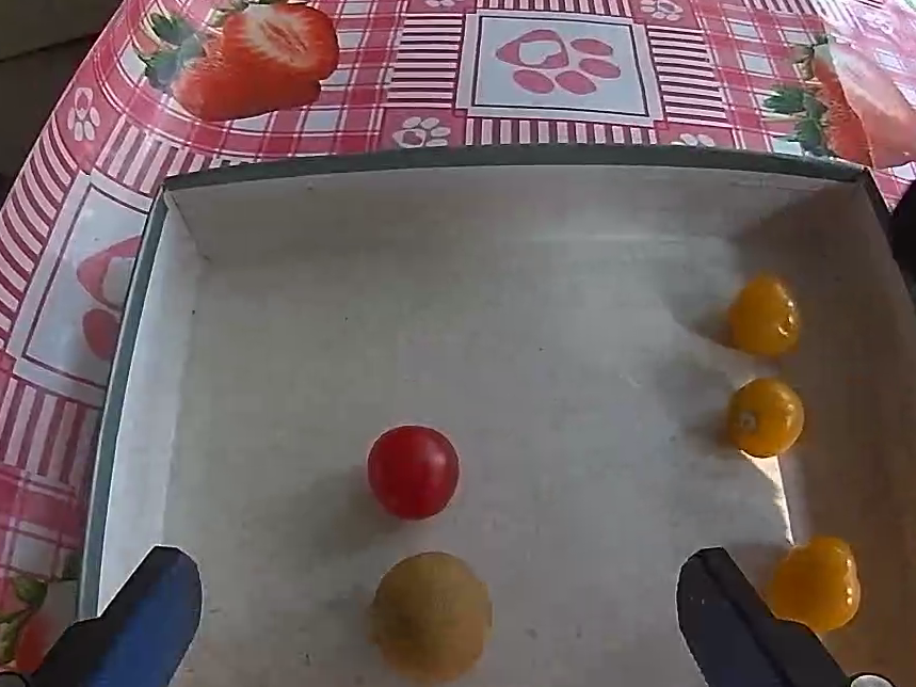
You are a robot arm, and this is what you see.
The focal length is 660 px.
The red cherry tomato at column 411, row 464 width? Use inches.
approx. 0.8 inches
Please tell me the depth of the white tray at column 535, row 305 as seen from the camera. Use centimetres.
approx. 18.1 centimetres
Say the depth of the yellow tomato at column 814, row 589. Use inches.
approx. 4.9 inches
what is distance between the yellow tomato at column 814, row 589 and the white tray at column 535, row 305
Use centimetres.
approx. 10.4 centimetres
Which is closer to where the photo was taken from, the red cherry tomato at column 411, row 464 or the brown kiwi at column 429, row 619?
the brown kiwi
